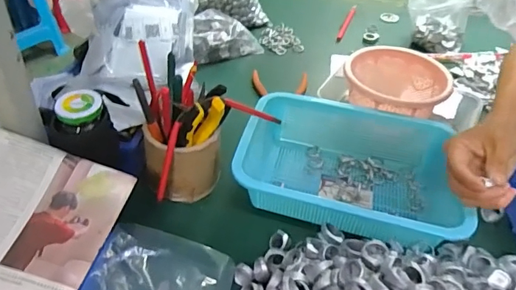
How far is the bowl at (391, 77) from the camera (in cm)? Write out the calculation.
Opposite edges: (343, 69), (453, 91)
Real size parallel to the image plane ≈ 17.2 cm
Size in pixels = √((453 − 343)² + (91 − 69)²) = 112 px
Focal length ≈ 440 px
Distance = focal length × real size ÷ size in pixels = 440 × 17.2 ÷ 112 = 67.6 cm
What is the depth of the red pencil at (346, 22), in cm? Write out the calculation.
Opposite edges: (355, 5), (336, 42)
Real size parallel to the image plane ≈ 9.0 cm
Size in pixels = √((355 − 336)² + (42 − 5)²) = 42 px
Distance = focal length × real size ÷ size in pixels = 440 × 9.0 ÷ 42 = 94.3 cm
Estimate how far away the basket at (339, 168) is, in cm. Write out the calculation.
Opposite edges: (231, 163), (477, 213)
Real size parallel to the image plane ≈ 32.8 cm
Size in pixels = √((477 − 231)² + (213 − 163)²) = 251 px
Distance = focal length × real size ÷ size in pixels = 440 × 32.8 ÷ 251 = 57.5 cm
